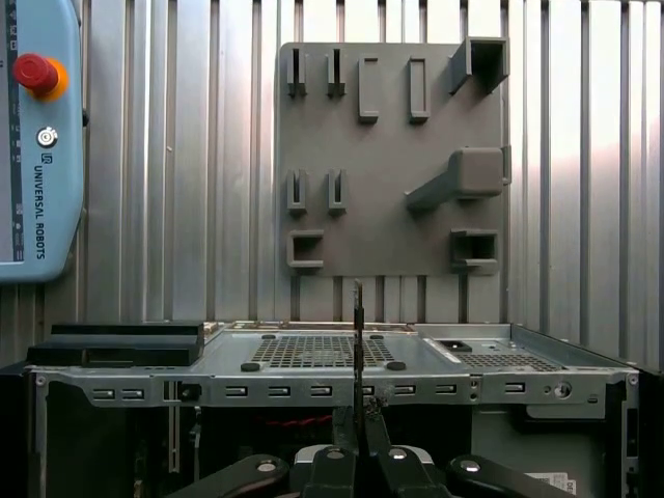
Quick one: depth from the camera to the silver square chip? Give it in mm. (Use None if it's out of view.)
None
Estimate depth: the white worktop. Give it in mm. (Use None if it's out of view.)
None
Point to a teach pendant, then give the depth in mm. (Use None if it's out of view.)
column 36, row 145, 343 mm
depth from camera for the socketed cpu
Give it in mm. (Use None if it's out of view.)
None
